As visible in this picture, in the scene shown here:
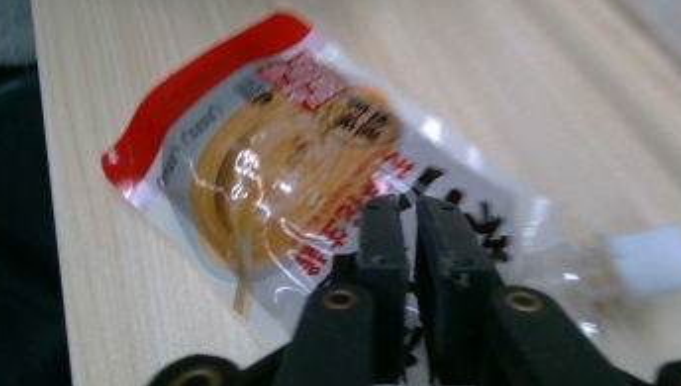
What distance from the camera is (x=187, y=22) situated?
19.6 cm

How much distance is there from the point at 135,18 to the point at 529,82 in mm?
174

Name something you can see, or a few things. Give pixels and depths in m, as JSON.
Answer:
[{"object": "red snack packet", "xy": [291, 173], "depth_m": 0.132}]

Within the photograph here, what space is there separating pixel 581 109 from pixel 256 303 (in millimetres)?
129

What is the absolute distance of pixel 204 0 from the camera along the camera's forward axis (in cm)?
20.1

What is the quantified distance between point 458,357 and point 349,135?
0.265ft

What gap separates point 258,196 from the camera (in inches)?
5.19

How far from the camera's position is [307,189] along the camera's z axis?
5.10 inches

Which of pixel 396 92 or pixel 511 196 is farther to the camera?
pixel 396 92

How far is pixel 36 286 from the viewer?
203mm

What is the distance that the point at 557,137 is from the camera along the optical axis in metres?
0.145

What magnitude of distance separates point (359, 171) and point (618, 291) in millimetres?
84

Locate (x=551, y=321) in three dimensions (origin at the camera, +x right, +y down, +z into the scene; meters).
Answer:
(0.031, 0.019, 0.062)

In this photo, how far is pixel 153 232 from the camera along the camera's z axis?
0.505ft

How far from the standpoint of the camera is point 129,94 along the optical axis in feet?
0.601

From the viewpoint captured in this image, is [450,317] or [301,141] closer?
[450,317]

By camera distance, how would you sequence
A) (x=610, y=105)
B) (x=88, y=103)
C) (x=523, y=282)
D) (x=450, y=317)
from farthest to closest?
(x=88, y=103), (x=610, y=105), (x=523, y=282), (x=450, y=317)

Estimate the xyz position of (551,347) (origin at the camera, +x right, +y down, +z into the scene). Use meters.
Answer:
(0.028, 0.021, 0.056)
